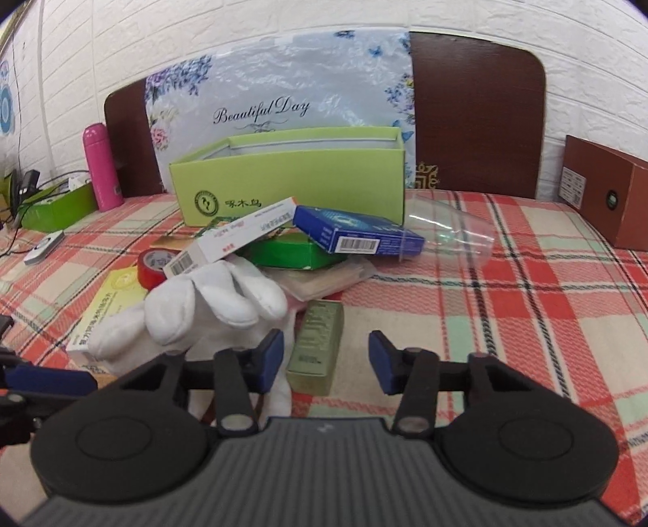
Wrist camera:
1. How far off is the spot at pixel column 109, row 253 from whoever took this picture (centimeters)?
33.6 cm
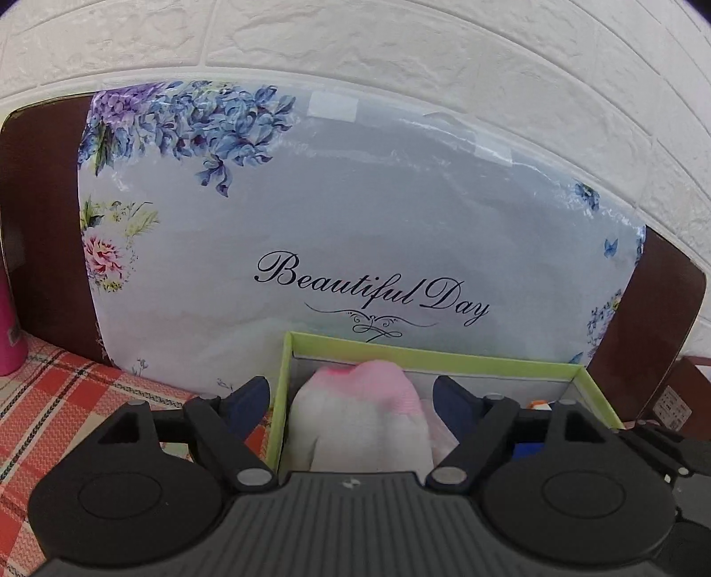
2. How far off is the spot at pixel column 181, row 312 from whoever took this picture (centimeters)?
23.5 cm
